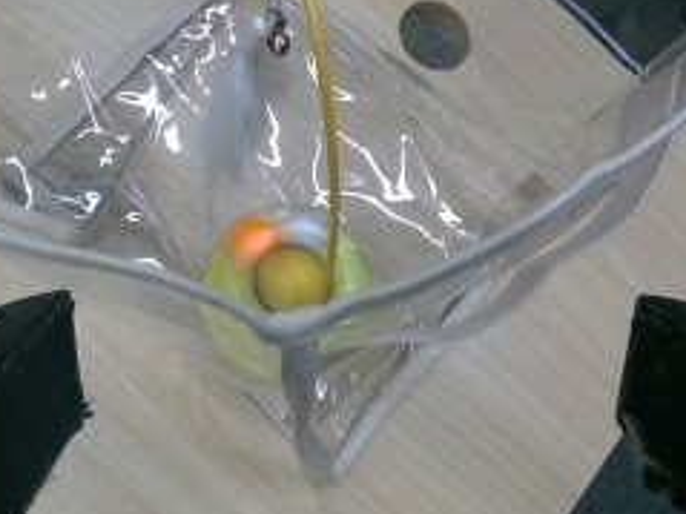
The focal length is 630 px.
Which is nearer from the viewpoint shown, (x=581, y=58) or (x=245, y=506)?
(x=245, y=506)

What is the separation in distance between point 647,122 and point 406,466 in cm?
21.9

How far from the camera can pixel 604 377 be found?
39.4 cm

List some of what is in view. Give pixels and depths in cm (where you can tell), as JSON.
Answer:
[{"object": "small grey round disc", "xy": [434, 33], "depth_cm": 41.7}, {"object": "toy", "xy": [288, 282], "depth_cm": 30.2}, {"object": "grey feather", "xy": [225, 133], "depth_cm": 36.5}, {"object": "thin yellow wand", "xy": [325, 110]}]

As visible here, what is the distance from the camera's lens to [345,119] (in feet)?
1.265

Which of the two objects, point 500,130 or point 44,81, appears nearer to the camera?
point 44,81

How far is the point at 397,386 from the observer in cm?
35.3

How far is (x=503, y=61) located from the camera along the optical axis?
0.425 m

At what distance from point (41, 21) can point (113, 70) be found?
5.0 centimetres

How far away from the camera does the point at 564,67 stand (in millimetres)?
435

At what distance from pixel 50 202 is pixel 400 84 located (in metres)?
0.221

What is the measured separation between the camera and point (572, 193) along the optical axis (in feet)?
0.566

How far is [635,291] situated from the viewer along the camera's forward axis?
0.412 m

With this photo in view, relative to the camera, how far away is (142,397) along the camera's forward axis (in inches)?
12.76

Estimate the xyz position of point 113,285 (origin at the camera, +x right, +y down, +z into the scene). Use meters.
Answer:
(-0.126, 0.016, 0.332)

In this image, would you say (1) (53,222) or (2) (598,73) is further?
(2) (598,73)

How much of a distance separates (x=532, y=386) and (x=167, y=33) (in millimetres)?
302

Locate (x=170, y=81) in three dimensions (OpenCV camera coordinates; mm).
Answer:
(-101, -102, 362)
